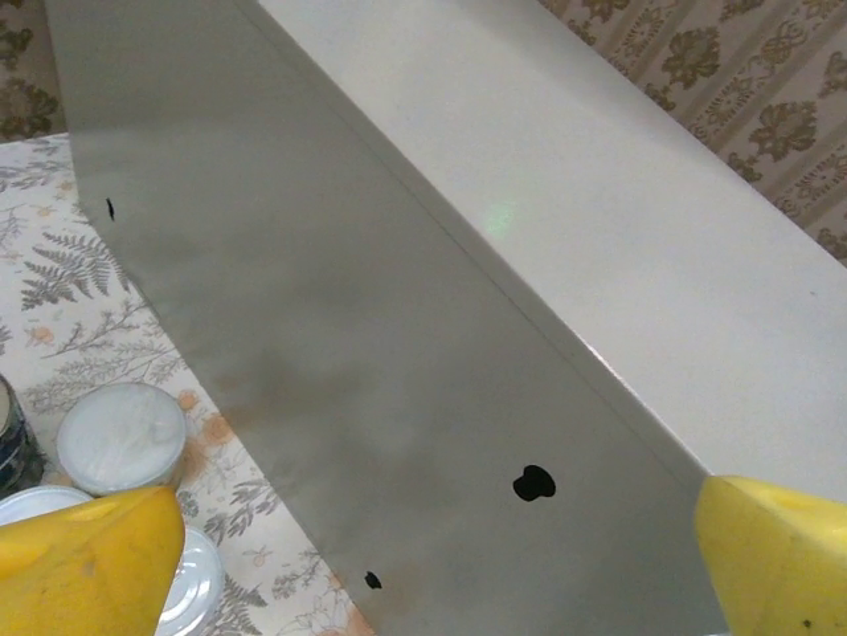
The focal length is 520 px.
| lateral correction for the metal-topped can at pixel [21, 457] | left |
| the short white-lidded can at pixel [122, 436] L-R distance from jaws | left: 20.5 centimeters |
| jaw tips to the metal-topped can at pixel [21, 457] forward along the gripper's pointing direction | 18.9 centimeters |
| the short white-lidded can at pixel [122, 436] camera distance | 33.8 centimeters |
